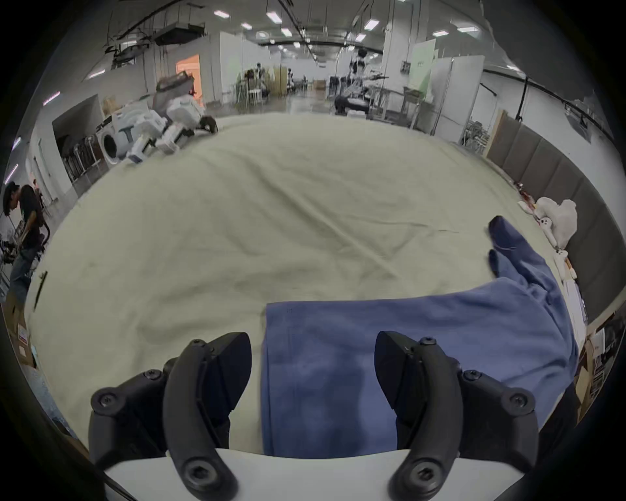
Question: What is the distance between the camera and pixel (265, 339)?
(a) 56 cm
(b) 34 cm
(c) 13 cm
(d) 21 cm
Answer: (c)

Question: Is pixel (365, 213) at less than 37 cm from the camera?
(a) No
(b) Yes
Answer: (b)

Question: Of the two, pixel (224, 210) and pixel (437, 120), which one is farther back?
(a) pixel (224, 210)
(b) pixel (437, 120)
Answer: (b)

